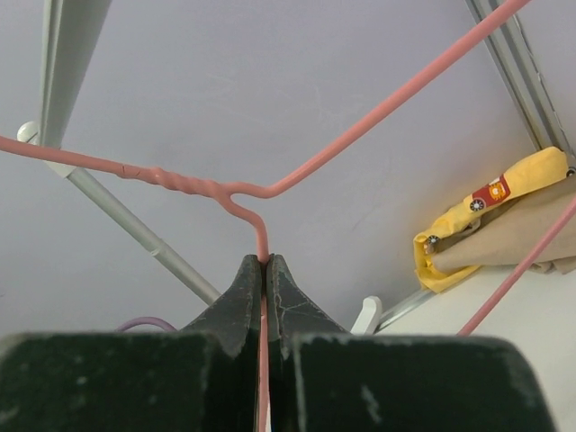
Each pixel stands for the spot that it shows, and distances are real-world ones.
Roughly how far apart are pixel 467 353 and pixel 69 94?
0.793 feet

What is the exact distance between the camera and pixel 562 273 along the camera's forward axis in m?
0.53

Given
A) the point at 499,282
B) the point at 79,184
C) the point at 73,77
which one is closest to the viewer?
the point at 73,77

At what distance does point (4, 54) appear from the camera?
1.562 ft

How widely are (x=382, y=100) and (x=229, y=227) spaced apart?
0.30 meters

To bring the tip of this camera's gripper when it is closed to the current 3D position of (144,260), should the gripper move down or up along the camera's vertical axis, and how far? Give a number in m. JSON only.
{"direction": "down", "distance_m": 0.057}

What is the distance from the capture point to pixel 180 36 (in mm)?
497

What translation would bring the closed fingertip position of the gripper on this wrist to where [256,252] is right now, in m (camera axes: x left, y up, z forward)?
(0.045, -0.044, 0.505)

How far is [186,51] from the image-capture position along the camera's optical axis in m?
0.51

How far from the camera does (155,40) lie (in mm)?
494

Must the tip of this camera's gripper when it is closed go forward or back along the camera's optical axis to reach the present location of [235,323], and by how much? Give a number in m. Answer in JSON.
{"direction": "back", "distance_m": 0.068}

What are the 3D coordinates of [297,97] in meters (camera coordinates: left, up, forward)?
(-0.013, 0.168, 0.552)

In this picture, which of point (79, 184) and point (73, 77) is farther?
point (79, 184)

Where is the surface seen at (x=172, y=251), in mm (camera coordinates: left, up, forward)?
(142, -43, 469)

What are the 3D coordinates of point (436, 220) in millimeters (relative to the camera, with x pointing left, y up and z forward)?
(-239, -8, 641)

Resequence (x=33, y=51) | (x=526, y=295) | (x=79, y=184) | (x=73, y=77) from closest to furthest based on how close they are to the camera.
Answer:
(x=73, y=77) → (x=79, y=184) → (x=33, y=51) → (x=526, y=295)

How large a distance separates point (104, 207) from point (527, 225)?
0.56 meters

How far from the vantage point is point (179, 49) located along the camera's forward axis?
503 mm

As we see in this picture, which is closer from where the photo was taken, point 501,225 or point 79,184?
point 79,184

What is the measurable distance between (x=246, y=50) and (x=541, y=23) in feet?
1.22

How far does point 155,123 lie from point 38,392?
1.826 feet

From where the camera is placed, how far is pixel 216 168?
583 millimetres

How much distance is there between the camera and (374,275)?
2.338ft

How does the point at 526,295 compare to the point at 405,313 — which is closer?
the point at 526,295

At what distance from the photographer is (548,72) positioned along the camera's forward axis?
54.4cm

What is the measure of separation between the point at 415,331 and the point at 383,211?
0.642ft

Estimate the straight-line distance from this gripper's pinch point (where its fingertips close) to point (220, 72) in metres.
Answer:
0.44
